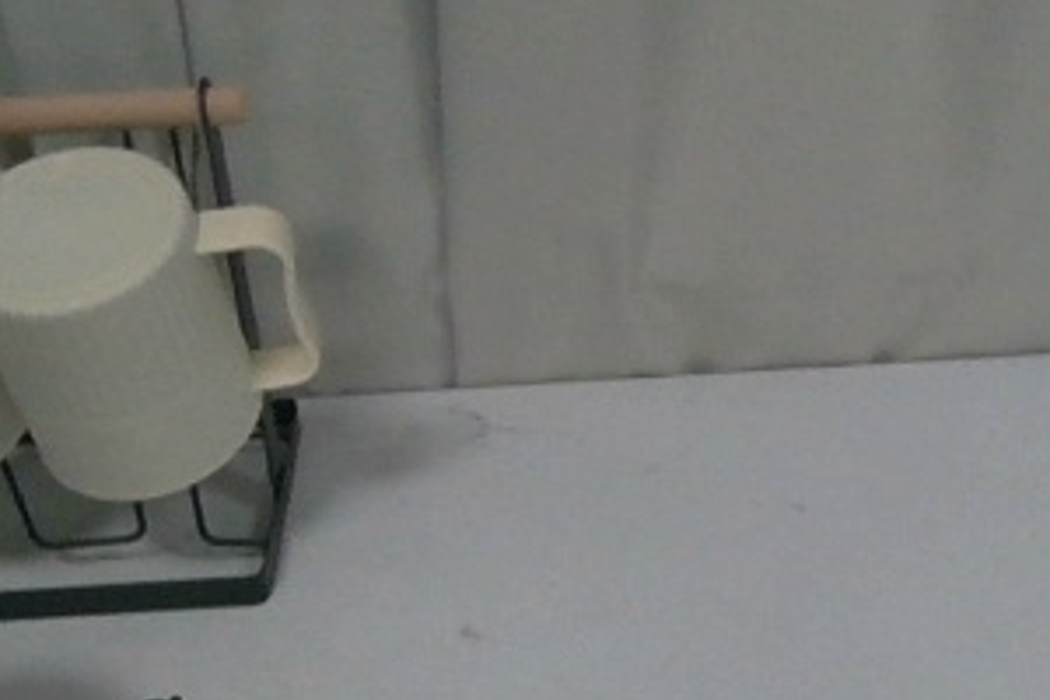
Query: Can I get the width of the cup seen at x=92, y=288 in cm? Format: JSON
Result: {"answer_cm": 10.1}
